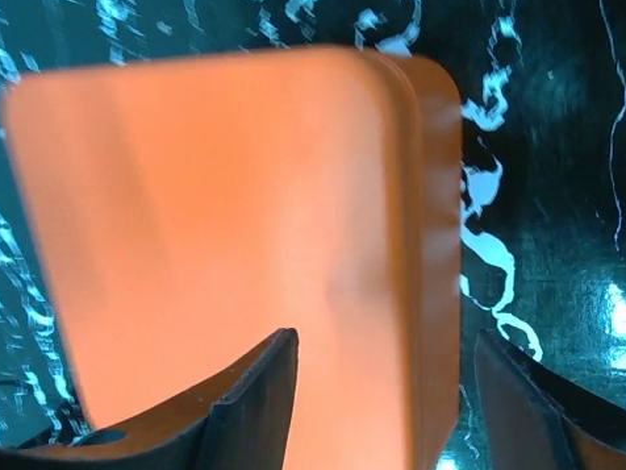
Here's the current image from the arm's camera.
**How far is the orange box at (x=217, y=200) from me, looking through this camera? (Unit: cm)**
18 cm.

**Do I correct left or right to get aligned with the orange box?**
Left.

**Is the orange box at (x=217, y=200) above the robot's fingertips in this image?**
Yes.

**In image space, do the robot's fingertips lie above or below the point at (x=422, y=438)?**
Above.

